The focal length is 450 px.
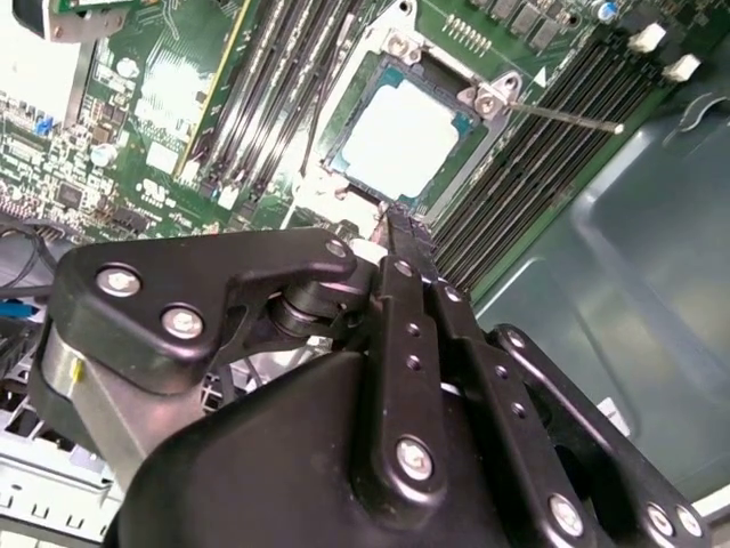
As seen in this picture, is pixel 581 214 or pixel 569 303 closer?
pixel 569 303

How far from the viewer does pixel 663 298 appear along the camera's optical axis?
0.523 feet

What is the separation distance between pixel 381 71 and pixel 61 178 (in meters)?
0.171

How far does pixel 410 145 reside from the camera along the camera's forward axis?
0.206 meters

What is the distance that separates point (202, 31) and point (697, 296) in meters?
0.214

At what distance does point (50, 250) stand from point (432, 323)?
0.823 feet

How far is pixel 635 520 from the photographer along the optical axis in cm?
7.6

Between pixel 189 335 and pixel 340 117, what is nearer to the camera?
pixel 189 335

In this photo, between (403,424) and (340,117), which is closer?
(403,424)

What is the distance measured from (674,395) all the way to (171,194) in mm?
230

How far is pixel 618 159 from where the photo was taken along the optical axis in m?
0.213

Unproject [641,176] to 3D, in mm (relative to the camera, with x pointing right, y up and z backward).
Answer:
(123, 42, -197)

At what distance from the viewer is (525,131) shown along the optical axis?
8.21 inches

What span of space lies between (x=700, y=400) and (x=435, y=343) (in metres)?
0.096

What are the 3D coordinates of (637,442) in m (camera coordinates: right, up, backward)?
(0.087, -0.054, -0.143)

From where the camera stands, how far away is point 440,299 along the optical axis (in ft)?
0.391

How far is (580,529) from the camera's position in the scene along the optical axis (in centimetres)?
6.3

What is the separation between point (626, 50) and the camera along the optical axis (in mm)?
180

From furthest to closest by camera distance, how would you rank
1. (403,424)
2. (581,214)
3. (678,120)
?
(581,214)
(678,120)
(403,424)

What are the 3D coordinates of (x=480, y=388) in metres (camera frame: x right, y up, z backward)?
(0.023, -0.023, -0.087)

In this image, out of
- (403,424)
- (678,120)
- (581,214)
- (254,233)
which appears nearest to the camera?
(403,424)

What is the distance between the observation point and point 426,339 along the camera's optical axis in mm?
93

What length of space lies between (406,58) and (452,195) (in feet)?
0.224
